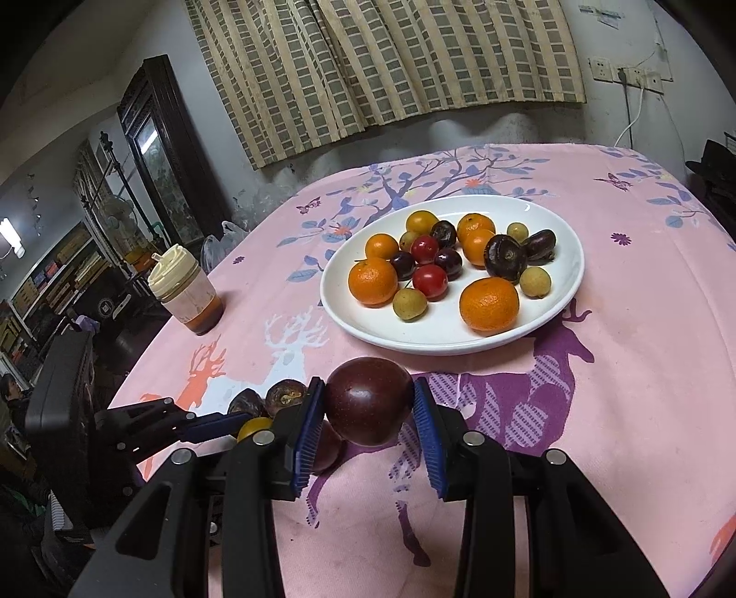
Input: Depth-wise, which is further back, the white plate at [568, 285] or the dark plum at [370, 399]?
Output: white plate
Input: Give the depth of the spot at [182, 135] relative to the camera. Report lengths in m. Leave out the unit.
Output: 1.063
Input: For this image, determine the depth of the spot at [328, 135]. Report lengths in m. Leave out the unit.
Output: 0.889
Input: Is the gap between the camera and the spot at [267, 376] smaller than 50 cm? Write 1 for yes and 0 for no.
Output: 1
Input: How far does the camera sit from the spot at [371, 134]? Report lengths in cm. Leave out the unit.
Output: 96.8
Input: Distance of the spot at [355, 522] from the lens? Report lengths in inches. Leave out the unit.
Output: 5.4
